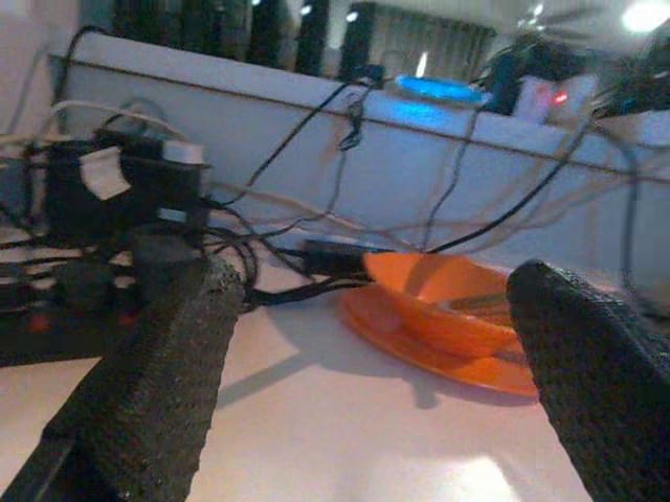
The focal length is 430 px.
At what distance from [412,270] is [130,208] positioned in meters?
0.319

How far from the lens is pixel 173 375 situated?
0.221ft

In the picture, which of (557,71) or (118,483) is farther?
(557,71)

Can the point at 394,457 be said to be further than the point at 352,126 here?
No

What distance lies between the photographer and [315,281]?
50.5 cm

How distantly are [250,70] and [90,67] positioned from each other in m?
0.208

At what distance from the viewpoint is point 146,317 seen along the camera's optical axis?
75 mm

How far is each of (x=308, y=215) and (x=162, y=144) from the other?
201 mm

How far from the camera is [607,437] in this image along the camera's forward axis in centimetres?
6.7

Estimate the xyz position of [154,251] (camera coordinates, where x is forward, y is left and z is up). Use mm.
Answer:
(314, 133, 3)

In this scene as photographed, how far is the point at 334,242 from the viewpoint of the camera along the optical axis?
580 millimetres

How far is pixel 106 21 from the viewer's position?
56.4 centimetres

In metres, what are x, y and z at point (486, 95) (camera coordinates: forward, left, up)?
(0.493, -0.178, 0.187)

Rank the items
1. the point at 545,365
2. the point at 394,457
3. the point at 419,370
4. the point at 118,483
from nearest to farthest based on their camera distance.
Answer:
1. the point at 118,483
2. the point at 545,365
3. the point at 394,457
4. the point at 419,370

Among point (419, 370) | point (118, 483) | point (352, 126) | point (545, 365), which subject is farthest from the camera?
point (352, 126)

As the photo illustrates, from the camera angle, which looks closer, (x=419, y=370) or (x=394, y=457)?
(x=394, y=457)

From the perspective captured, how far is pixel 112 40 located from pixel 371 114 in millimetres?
327

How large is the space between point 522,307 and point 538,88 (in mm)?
596

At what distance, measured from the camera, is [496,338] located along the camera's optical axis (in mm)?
339

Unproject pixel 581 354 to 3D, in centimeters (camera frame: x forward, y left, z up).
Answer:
(7.3, -4.3, -1.7)

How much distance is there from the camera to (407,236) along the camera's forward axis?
0.581 meters

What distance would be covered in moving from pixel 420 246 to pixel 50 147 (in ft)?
1.480

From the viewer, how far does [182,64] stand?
52.2 cm
